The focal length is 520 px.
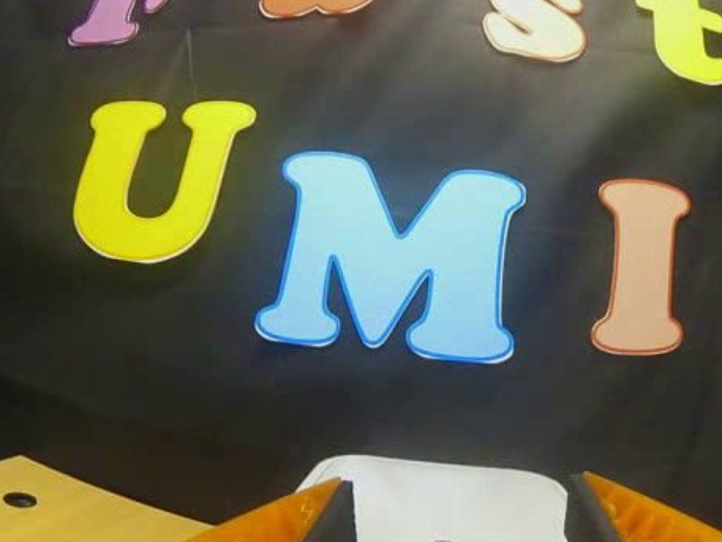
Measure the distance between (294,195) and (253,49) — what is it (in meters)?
0.304

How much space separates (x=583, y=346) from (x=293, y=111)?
0.579 m

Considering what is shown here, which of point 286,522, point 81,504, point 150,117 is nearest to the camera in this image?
point 286,522

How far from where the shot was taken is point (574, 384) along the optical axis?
640 mm

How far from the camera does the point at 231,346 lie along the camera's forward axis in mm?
687

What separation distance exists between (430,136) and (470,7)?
0.994 feet

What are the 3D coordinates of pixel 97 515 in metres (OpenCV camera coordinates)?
(-0.398, 0.381, 0.559)

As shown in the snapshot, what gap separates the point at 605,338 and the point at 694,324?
157 mm

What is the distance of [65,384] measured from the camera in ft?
2.290

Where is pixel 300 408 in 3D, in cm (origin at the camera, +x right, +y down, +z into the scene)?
(-8.8, 21.2, 66.9)

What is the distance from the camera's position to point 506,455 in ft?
2.083

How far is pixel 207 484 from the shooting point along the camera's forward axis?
2.197ft

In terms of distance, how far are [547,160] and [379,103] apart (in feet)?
0.879

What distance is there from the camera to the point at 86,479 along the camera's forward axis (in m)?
0.687

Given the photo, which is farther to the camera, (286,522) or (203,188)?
(203,188)

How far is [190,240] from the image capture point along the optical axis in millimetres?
709

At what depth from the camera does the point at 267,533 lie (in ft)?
0.352

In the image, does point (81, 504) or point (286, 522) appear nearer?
point (286, 522)

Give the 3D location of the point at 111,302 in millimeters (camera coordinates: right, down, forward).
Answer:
(-389, 54, 706)

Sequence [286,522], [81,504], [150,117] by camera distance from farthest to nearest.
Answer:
[150,117] → [81,504] → [286,522]

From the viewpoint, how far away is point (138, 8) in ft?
2.505

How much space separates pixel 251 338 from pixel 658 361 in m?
0.587
